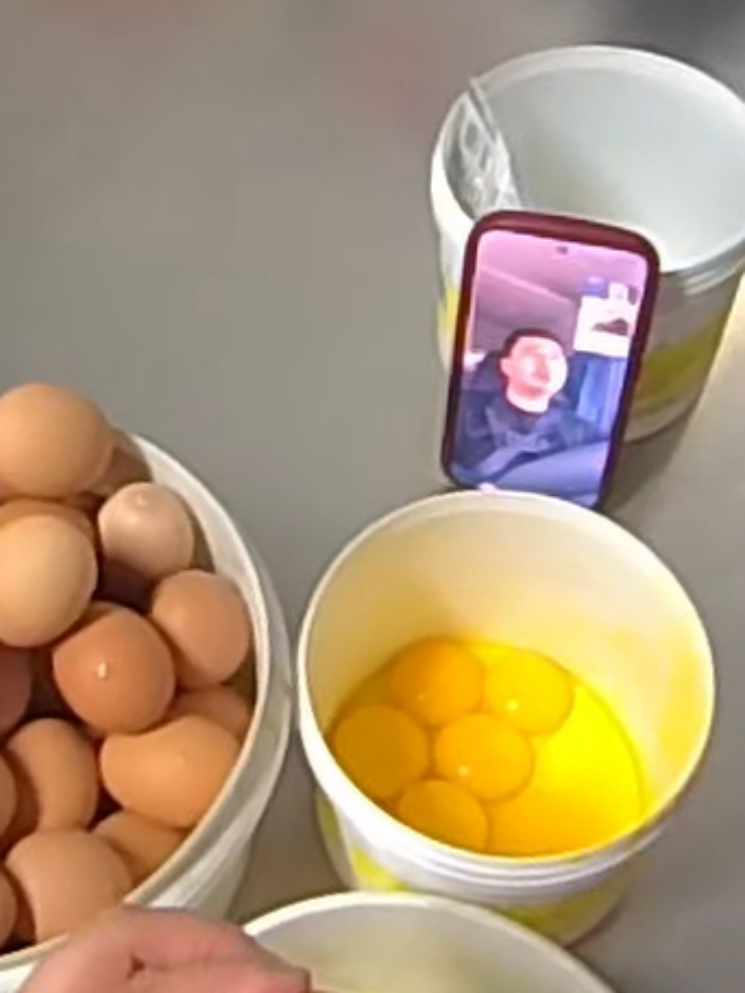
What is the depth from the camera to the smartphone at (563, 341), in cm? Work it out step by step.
Edge pixels: (568, 217), (525, 493)
Real size across the line of sight ≈ 12.6 cm
Size in the image = √((568 − 525)² + (493 − 217)²) = 279 px
Focal length ≈ 1540 px
Depth = focal length × real size ÷ size in the image = 1540 × 12.6 ÷ 279 = 69.5 cm
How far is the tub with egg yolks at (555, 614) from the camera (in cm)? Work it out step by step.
Edge pixels: (535, 495), (538, 933)
Real size across the line of sight ≈ 18.0 cm
Size in the image = √((538 − 535)² + (933 − 495)²) = 438 px
Depth = focal length × real size ÷ size in the image = 1540 × 18.0 ÷ 438 = 63.3 cm
